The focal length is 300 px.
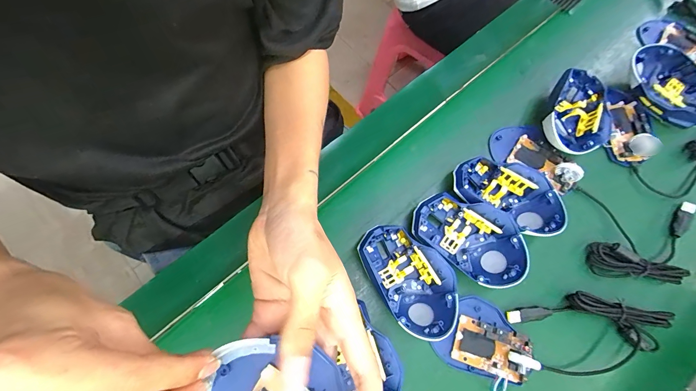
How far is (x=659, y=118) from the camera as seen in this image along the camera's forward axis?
15.28 inches

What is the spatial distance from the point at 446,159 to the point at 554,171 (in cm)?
12.8

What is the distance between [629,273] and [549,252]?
74 millimetres

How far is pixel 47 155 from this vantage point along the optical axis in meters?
0.217

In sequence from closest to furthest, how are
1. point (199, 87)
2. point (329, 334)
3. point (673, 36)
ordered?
point (329, 334)
point (199, 87)
point (673, 36)

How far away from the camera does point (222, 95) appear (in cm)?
29.0

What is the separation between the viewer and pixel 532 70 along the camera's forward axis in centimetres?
41.5

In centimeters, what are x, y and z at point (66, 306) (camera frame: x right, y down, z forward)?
(-14.4, 5.7, 15.5)

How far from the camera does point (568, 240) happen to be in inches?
14.20

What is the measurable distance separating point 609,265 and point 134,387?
43.7 cm

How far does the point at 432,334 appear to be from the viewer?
291 mm

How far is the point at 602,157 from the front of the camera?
389mm

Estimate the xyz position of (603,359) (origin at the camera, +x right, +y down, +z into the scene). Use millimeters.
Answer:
(266, 171, 316)

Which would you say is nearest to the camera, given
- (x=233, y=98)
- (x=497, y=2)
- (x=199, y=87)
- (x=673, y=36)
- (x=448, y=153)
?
(x=199, y=87)

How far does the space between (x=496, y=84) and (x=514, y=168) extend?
145mm

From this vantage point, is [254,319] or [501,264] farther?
[501,264]

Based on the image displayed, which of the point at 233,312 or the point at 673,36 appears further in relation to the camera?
the point at 673,36

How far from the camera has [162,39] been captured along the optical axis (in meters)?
0.199

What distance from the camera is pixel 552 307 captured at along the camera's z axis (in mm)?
327

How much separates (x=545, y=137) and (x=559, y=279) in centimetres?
17.1

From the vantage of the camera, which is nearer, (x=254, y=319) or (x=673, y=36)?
(x=254, y=319)

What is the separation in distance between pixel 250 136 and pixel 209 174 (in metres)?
0.063

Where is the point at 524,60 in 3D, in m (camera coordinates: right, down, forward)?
(0.244, -0.187, 0.418)
